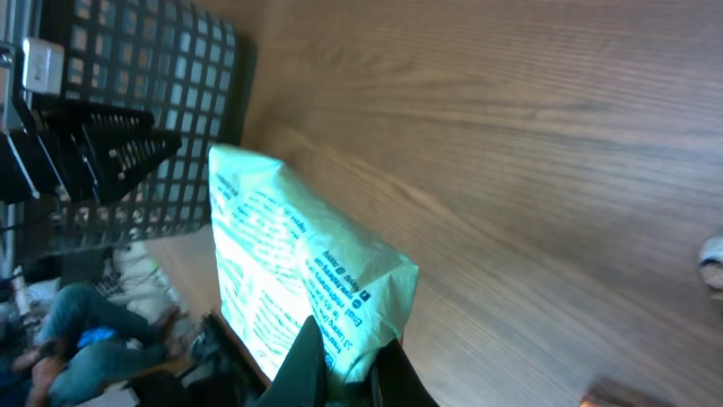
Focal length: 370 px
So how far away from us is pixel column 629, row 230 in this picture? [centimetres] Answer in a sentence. I'd say 26.0 cm.
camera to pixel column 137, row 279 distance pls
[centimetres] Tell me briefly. About 291.3 cm from the camera.
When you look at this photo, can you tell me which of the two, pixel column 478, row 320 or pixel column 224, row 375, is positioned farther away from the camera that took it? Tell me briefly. Pixel column 224, row 375, by depth.
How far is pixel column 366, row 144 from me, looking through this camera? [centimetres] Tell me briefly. 42.8 cm, roughly.
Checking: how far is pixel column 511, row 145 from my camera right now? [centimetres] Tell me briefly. Close to 31.8 cm.
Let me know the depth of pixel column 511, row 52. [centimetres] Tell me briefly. Estimated at 32.0 cm.
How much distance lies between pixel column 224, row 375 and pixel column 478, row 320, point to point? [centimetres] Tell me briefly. About 40.4 cm apart.
